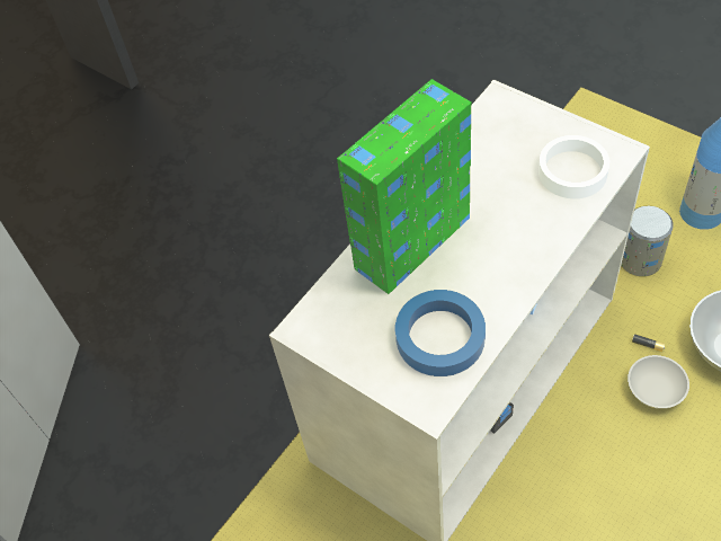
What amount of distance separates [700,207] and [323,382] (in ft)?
2.683

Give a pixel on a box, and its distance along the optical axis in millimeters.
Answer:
[408,184], 1073 millimeters

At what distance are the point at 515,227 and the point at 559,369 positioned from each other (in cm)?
38.6

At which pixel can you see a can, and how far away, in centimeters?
(647, 240), 154.4 centimeters

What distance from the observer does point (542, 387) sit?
1520 millimetres

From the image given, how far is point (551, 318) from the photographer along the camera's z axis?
1.374m

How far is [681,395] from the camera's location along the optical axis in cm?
148.1

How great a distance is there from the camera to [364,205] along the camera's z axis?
107.5 centimetres

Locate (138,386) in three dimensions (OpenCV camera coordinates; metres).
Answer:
(-0.567, 0.294, 2.421)

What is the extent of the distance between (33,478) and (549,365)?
4.454 feet

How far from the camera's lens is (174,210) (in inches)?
108.09

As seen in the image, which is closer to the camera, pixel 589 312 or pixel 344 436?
pixel 344 436

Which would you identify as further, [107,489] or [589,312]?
[107,489]

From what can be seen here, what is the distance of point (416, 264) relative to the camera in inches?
47.51

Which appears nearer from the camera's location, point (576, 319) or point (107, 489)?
point (576, 319)

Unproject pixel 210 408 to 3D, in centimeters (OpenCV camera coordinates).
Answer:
(-37.5, 34.4, 236.7)

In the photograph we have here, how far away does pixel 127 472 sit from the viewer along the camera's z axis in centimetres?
228.6

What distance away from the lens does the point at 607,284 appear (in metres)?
1.576

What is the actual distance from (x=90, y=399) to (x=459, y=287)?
4.899ft
